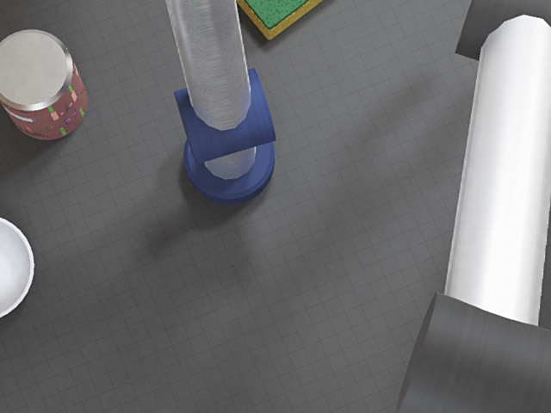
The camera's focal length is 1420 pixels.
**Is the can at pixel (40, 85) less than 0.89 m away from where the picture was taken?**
No

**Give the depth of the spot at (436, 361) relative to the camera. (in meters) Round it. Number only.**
0.8

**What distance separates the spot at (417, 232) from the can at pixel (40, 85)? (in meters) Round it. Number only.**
0.4

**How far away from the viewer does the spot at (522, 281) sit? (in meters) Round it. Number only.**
0.9

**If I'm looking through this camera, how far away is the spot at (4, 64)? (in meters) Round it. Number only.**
1.2

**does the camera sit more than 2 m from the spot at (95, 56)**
No

